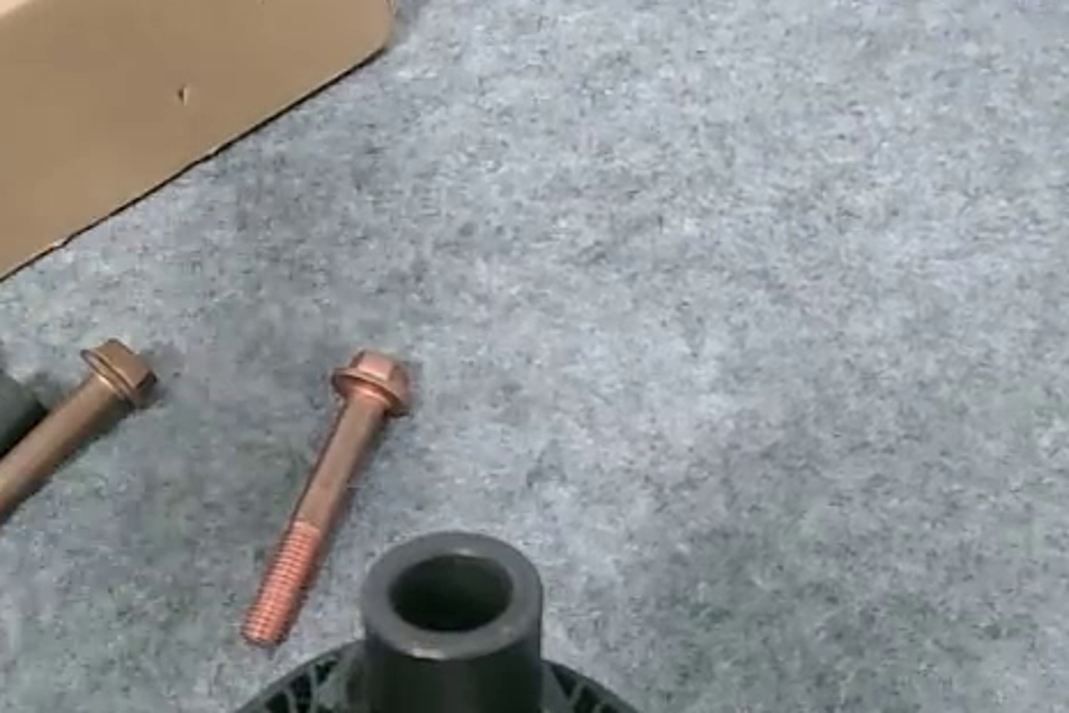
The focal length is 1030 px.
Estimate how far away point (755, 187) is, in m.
0.288
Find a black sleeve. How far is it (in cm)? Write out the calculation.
Pixel: (449, 693)
Edges: (372, 702), (542, 693)
Size in pixels = sqrt((542 - 372)**2 + (702 - 693)**2) = 170 px
Actual size ~ 1.9 cm
Depth = focal length * actual size / size in pixels = 1030 * 1.9 / 170 = 11.5 cm
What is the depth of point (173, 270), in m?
0.292
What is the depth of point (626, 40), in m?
0.316
